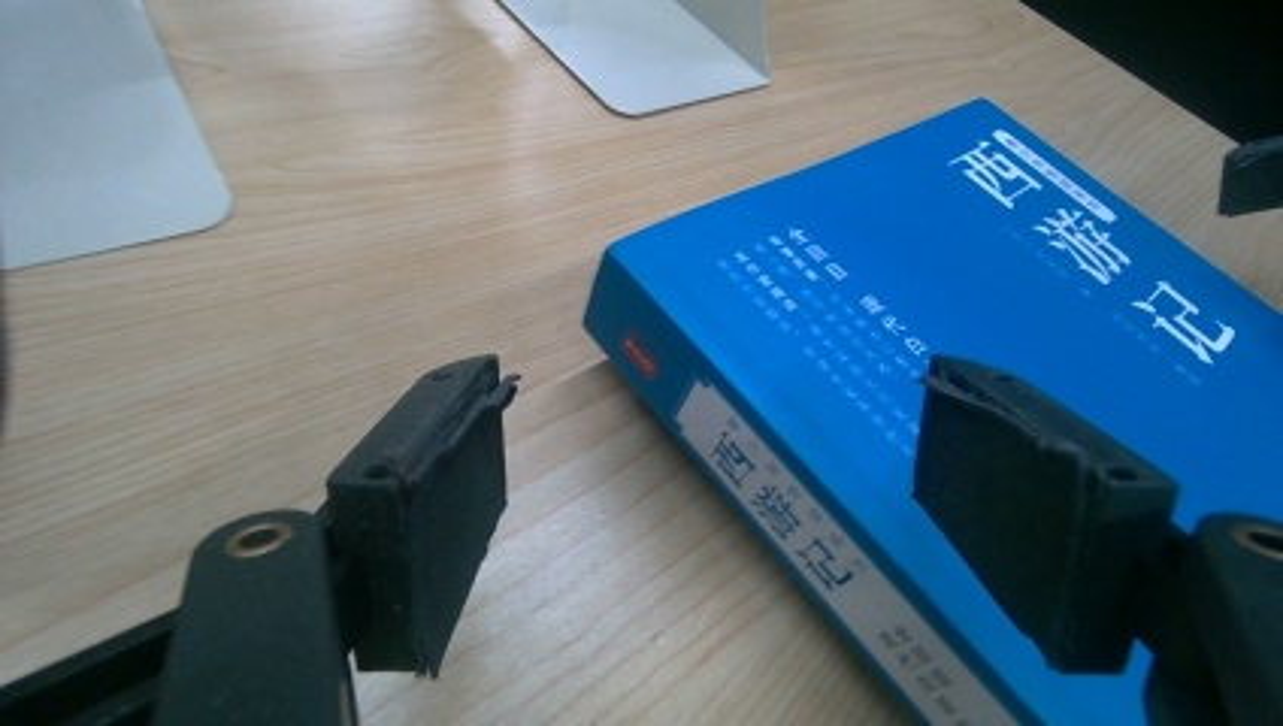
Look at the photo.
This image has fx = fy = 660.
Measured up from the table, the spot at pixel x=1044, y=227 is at five centimetres.
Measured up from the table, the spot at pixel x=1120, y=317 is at five centimetres.
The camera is fourteen centimetres above the table.
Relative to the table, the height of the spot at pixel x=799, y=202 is five centimetres.
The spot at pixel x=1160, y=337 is five centimetres above the table.
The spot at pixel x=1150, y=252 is five centimetres above the table.
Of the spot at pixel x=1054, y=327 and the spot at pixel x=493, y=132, the spot at pixel x=1054, y=327 is higher.
